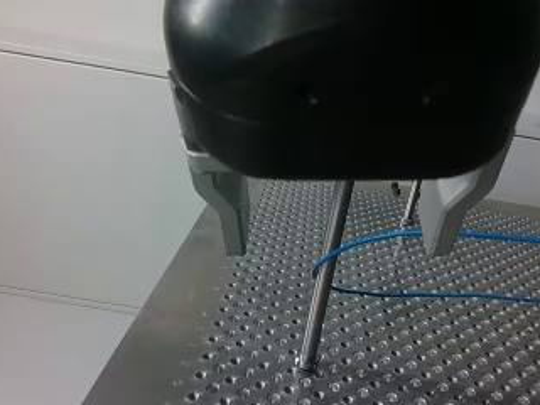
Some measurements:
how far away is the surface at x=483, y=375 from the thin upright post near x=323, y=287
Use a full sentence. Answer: The straight-line distance between the thin upright post near x=323, y=287 and the surface at x=483, y=375 is 0.16 meters.
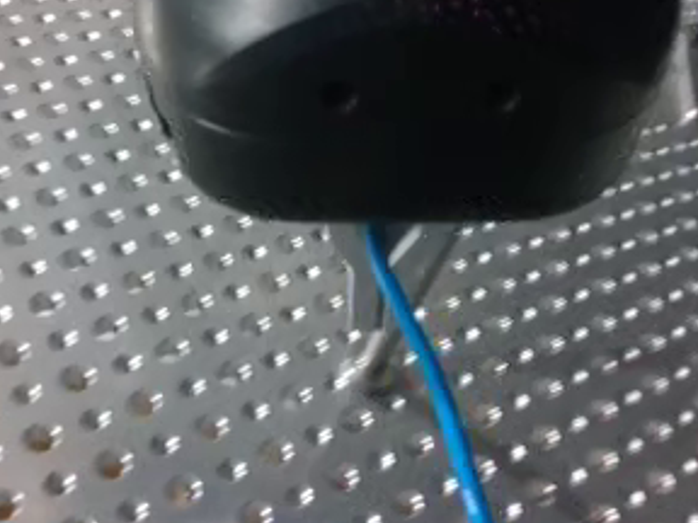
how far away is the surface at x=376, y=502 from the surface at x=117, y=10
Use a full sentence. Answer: The straight-line distance between the surface at x=117, y=10 and the surface at x=376, y=502 is 0.24 meters.
